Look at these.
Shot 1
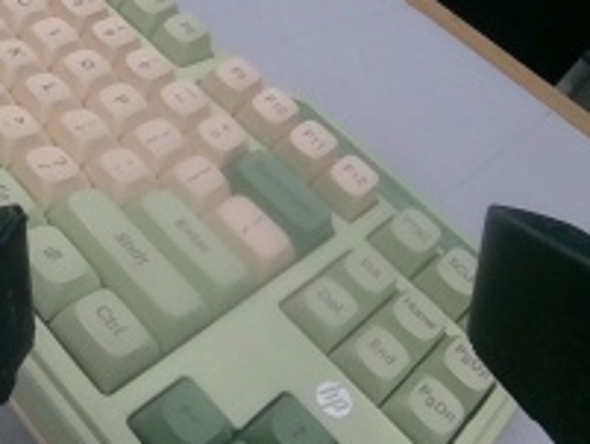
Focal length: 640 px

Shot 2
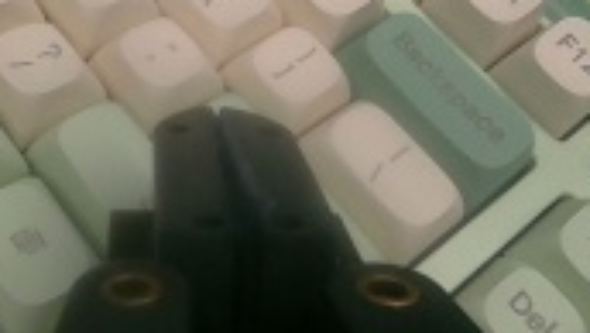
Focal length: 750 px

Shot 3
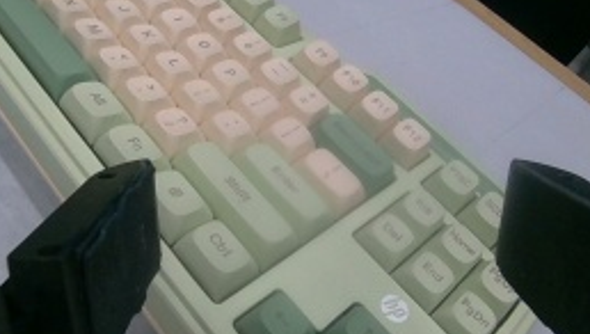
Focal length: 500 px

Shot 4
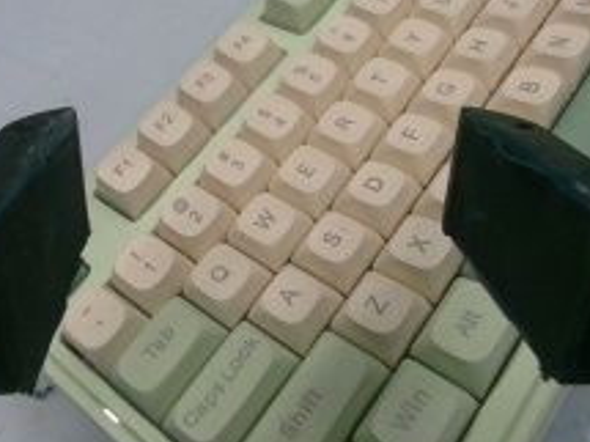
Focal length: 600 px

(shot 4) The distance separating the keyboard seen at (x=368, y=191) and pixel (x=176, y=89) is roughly 73 mm.
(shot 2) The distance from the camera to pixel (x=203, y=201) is 82 mm.
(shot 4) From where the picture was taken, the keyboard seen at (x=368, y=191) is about 158 mm away.
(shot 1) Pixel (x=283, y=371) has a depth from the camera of 168 mm.
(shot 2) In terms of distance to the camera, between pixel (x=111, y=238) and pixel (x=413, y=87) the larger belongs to pixel (x=413, y=87).
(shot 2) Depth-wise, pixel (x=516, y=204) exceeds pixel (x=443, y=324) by 69 mm.
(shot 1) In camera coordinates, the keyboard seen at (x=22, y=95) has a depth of 189 mm.
